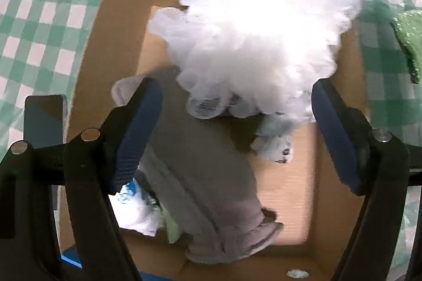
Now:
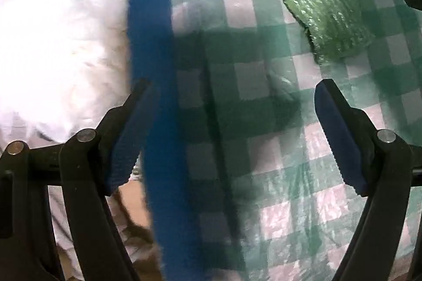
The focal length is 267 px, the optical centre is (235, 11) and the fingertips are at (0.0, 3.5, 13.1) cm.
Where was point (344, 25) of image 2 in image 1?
out of view
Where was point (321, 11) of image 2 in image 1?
[419, 44]
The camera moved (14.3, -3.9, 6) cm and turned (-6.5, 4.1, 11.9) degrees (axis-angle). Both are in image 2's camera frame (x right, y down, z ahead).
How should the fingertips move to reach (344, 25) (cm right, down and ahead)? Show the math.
Same point in image 1: out of view, so can't triangulate
Depth by eye ≈ 25.3 cm
Right of the camera ≈ 11.0 cm
Down from the camera ≈ 1.4 cm
From the fingertips = (right, down, depth) − fingertips = (11.0, 1.4, 25.3) − (0.0, 3.5, 13.1) = (11.0, -2.1, 12.2) cm
Between the fingers? no
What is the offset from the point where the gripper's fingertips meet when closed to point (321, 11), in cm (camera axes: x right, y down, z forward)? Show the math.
Same point in image 1: (419, 44)
Lens distortion: too large to triangulate
Depth by eye ≈ 25.7 cm
Right of the camera ≈ 8.6 cm
Down from the camera ≈ -0.1 cm
From the fingertips = (right, down, depth) − fingertips = (8.6, -0.1, 25.7) − (0.0, 3.5, 13.1) = (8.6, -3.6, 12.6) cm
Between the fingers? no
